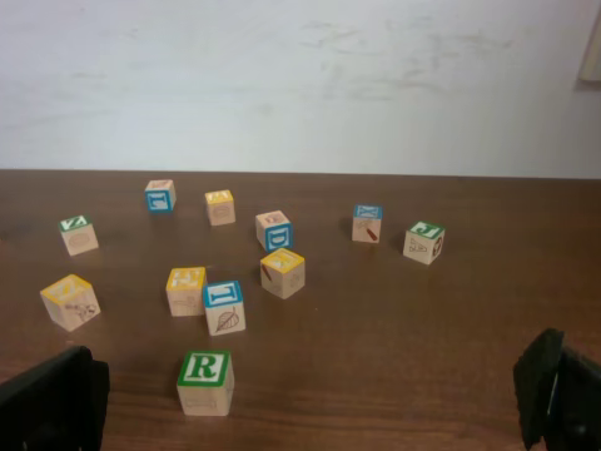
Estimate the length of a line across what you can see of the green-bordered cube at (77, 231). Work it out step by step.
Physical size ≈ 3.8 cm
Opposite edges: (73, 217), (83, 250)
Size in pixels = √((83 − 73)² + (250 − 217)²) = 34 px
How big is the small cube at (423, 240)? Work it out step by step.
Physical size ≈ 4.1 cm
Opposite edges: (420, 261), (427, 223)
Size in pixels = √((427 − 420)² + (261 − 223)²) = 39 px
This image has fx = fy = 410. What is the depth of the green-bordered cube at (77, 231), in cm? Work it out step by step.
Depth = focal length × physical size / size in pixels = 410 × 3.8 / 34 = 45.8 cm
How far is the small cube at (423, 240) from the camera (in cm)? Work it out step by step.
Depth = focal length × physical size / size in pixels = 410 × 4.1 / 39 = 43.1 cm
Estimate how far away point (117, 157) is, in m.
0.636
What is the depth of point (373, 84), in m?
0.553
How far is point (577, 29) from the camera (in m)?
0.503
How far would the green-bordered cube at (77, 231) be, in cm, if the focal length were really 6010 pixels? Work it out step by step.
Depth = focal length × physical size / size in pixels = 6010 × 3.8 / 34 = 671.7 cm
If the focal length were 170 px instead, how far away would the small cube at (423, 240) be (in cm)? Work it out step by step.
Depth = focal length × physical size / size in pixels = 170 × 4.1 / 39 = 17.9 cm
